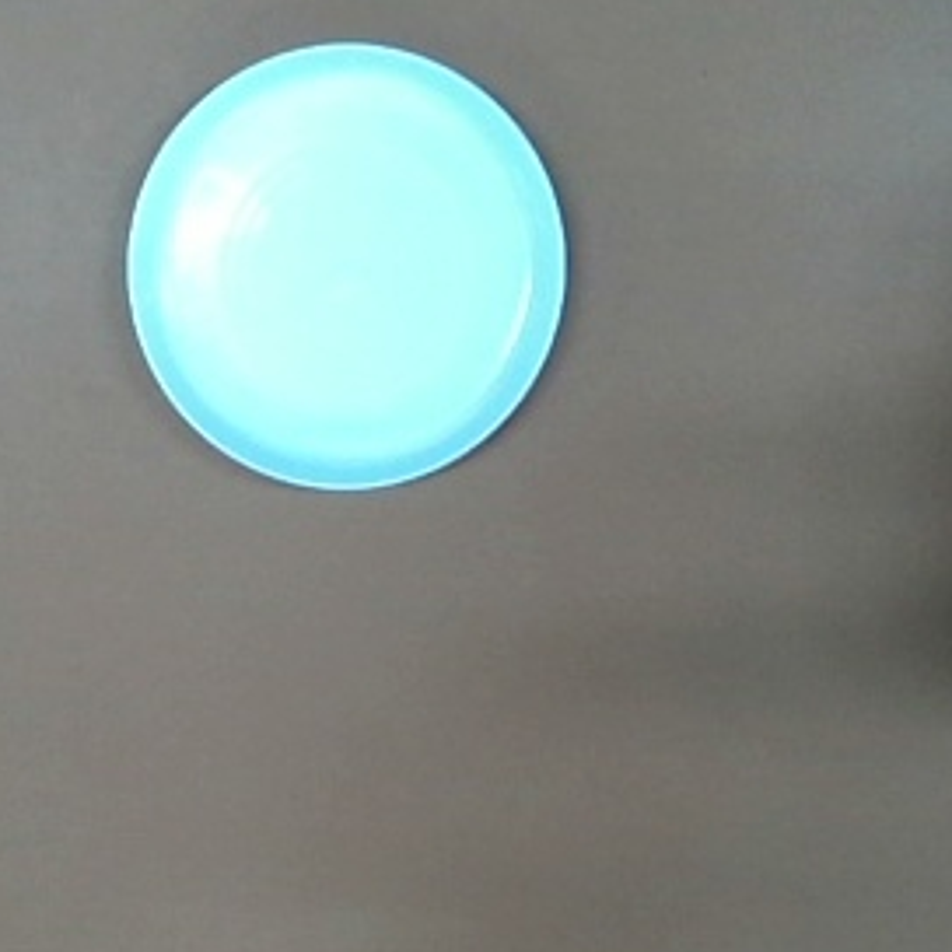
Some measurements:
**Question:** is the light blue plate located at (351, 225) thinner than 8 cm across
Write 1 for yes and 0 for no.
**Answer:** 0

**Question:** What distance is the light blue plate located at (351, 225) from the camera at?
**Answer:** 583 mm

